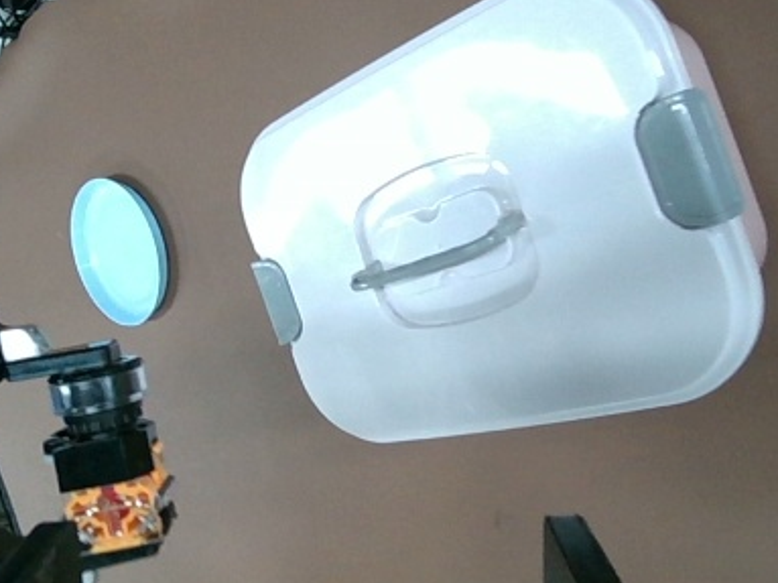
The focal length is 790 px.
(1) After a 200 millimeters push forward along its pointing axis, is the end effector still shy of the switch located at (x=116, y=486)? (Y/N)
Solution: N
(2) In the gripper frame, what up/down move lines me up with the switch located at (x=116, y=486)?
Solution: 49 millimeters down
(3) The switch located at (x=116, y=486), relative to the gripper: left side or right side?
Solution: left
